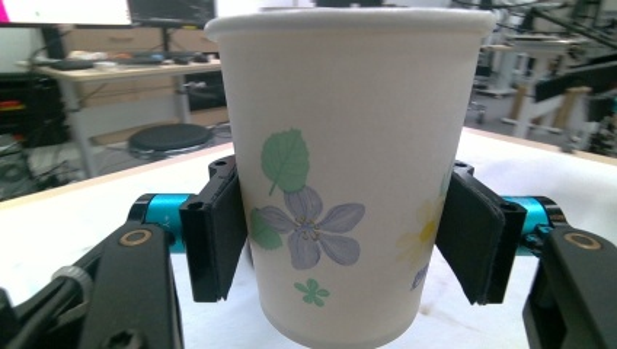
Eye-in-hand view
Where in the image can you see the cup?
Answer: (349, 181)
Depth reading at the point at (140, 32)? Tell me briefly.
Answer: Somewhere near 2.095 m.
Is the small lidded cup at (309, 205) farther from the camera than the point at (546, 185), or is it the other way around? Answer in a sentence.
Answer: I don't see the small lidded cup anywhere in the frame.
